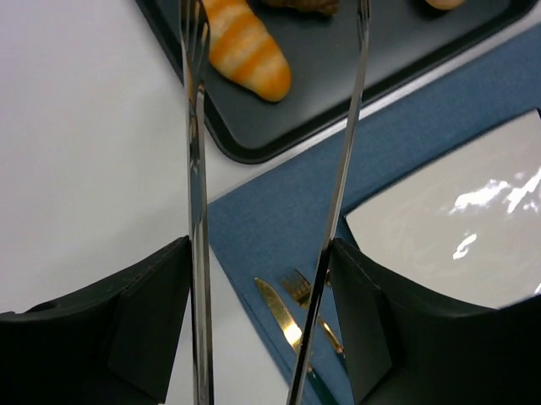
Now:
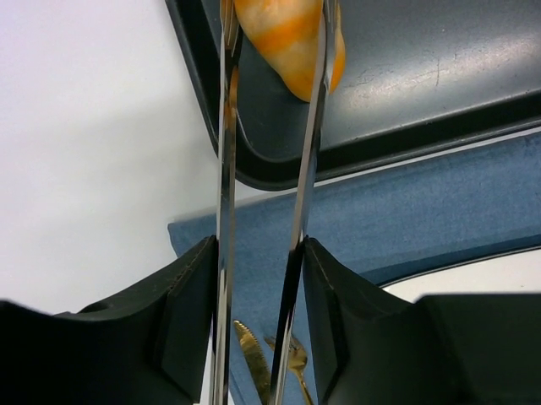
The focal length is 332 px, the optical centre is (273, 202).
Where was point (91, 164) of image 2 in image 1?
[128, 184]
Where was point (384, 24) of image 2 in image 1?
[303, 52]
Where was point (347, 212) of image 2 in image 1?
[313, 171]
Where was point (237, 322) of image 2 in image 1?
[257, 280]
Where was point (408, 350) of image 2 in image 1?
on the gripper
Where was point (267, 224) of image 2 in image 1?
[263, 194]
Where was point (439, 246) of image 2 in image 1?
[380, 179]
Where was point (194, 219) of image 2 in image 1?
[211, 204]
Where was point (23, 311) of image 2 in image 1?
on the gripper
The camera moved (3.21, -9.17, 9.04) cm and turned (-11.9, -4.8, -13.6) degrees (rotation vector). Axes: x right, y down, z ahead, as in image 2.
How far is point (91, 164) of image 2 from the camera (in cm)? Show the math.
In image 1: (128, 184)
Lens distortion: small
Corrected for the turn = (128, 184) rotated by (11.9, 4.8, 13.6) degrees = (171, 84)
Shift in x = 171 - 91 = 80 px
Pixels from centre = 171 - 273 = -102 px
Depth = (focal length * move right - pixels from centre * move ahead) / shift = (332 * 3.21 - (-102) * 9.04) / 80 = (1065.72 - (-922.08)) / 80 = 1987.8 / 80 = 24.8 cm
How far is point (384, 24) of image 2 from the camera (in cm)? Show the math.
In image 1: (303, 52)
Lens distortion: small
Corrected for the turn = (303, 52) rotated by (11.9, 4.8, 13.6) degrees = (385, -27)
Shift in y = -27 - 24 = -51 px
Pixels from centre = -27 - 202 = -229 px
Depth = (focal length * move down - pixels from centre * move ahead) / shift = (332 * (-9.17) - (-229) * 9.04) / (-51) = (-3044.44 - (-2070.16)) / (-51) = -974.28 / (-51) = 19.1 cm
